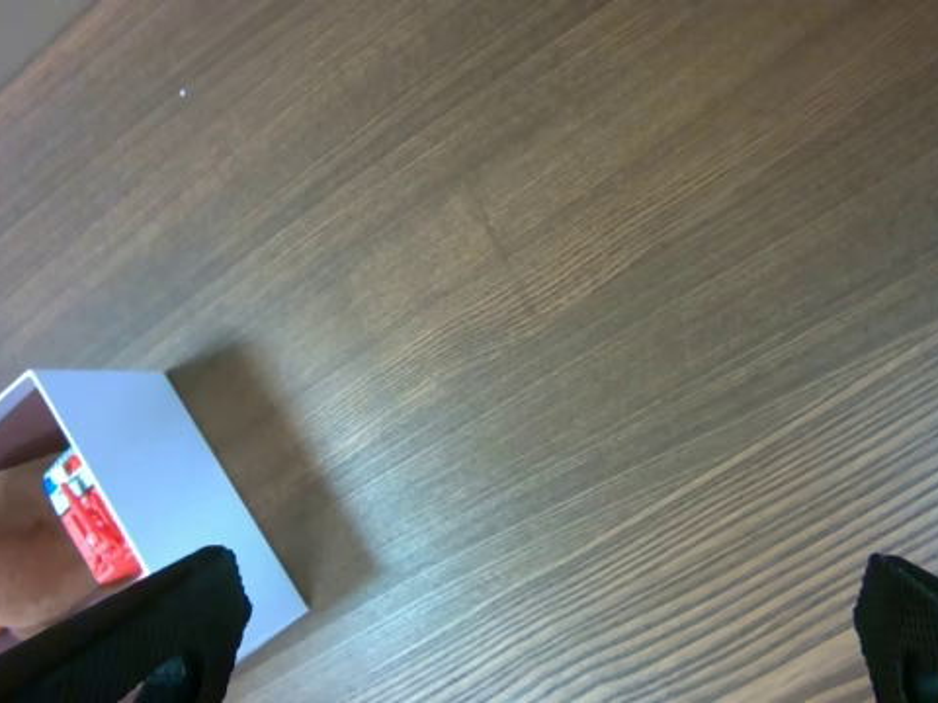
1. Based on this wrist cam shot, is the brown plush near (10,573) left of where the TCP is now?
Yes.
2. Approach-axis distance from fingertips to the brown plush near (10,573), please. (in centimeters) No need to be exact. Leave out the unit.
20
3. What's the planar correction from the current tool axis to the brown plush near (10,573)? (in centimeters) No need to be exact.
left by 31 and down by 19
